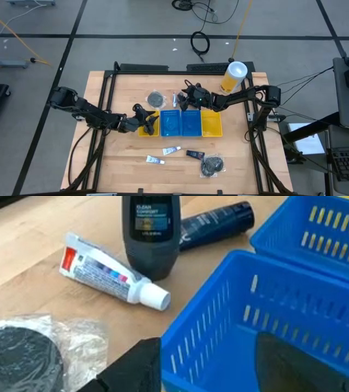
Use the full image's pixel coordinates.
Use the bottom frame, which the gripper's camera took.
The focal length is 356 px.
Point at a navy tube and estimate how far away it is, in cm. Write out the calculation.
Location: (214, 223)
Opposite edges: (210, 210), (219, 240)
Size in the image = √((219 − 210)² + (240 − 210)²) = 31 px
Real size ≈ 3.0 cm
Depth = focal length × real size / size in the image = 356 × 3.0 / 31 = 34.5 cm
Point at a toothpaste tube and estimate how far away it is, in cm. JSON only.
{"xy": [114, 276], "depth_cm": 27.0}
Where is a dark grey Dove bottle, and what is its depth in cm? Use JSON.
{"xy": [151, 212], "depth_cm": 25.8}
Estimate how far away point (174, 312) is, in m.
0.272
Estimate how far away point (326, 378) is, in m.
0.074
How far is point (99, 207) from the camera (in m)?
0.399
